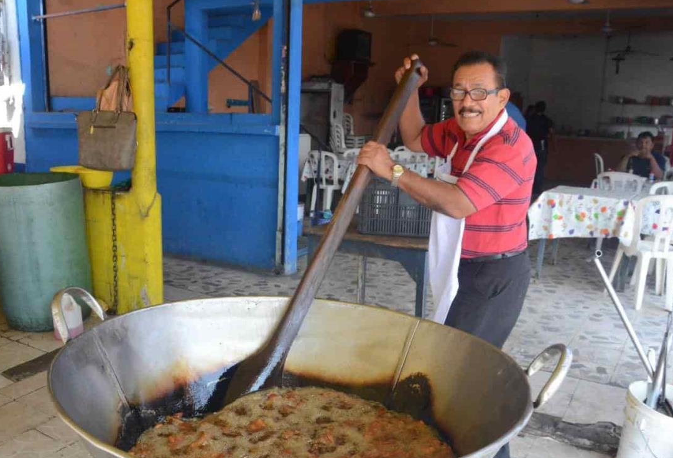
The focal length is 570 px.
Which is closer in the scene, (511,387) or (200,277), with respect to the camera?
(511,387)

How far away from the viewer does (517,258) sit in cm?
190

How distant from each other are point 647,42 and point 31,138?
12.0 meters

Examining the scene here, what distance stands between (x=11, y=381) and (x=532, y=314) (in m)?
3.37

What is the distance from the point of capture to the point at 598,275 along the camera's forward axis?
5.37 meters

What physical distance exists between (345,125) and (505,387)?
30.0ft

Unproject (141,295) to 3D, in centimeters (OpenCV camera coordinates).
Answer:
(-125, 43, 366)

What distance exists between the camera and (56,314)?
1335 millimetres

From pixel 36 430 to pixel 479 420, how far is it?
2.12 m

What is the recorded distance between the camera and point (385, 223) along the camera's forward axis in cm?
293

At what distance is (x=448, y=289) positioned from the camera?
189cm

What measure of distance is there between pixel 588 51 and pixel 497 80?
501 inches

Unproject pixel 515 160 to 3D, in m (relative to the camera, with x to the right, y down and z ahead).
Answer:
(0.54, -0.21, 1.71)

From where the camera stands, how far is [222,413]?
1500 millimetres

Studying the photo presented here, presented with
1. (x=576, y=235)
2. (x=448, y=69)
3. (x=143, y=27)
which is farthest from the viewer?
(x=448, y=69)

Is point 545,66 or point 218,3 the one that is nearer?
point 218,3

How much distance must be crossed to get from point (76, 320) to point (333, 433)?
4.11ft

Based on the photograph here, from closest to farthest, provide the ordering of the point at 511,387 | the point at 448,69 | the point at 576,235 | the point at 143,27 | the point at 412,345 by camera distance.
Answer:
the point at 511,387
the point at 412,345
the point at 143,27
the point at 576,235
the point at 448,69

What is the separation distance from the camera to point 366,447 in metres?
1.36

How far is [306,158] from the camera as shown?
735cm

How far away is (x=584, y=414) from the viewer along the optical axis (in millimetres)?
2788

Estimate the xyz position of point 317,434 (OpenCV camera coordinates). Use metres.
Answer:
(-0.05, 0.50, 1.40)

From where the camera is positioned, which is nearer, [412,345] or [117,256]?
[412,345]
